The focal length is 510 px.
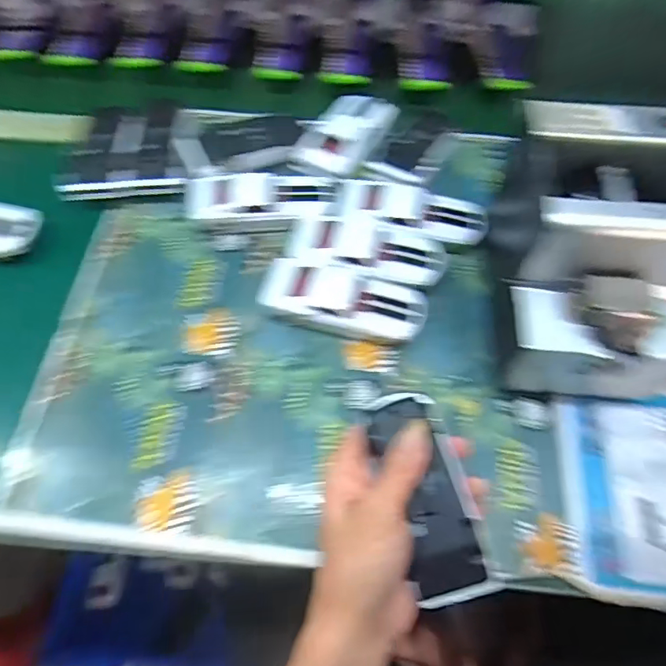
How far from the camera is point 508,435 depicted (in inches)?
16.03

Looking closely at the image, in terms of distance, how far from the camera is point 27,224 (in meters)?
0.469

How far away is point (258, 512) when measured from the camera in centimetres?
37.6

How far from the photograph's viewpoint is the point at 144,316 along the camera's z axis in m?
0.451

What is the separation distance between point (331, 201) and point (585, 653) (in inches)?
23.69

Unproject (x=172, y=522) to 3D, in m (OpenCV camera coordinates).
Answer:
(-0.118, 0.139, 0.373)

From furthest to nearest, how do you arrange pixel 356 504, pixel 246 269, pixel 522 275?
pixel 246 269, pixel 522 275, pixel 356 504

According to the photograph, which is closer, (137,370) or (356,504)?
(356,504)

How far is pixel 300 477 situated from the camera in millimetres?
385

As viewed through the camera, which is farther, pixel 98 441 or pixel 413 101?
pixel 413 101

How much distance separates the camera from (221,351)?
0.439 m

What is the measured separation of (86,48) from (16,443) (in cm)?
46.4

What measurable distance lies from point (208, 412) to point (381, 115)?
0.362 metres

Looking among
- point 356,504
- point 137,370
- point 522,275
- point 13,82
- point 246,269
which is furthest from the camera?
point 13,82

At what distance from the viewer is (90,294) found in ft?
1.518

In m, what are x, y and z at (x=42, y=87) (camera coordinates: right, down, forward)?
(-0.331, -0.280, 0.579)

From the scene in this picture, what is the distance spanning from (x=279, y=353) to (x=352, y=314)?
71mm

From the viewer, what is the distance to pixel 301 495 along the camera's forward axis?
1.246ft

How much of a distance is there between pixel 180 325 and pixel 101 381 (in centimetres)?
7.9

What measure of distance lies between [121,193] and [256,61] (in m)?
0.246

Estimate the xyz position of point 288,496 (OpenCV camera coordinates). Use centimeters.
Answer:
(-3.3, 12.2, 38.0)

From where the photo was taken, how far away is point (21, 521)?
0.371 meters

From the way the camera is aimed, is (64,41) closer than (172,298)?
No
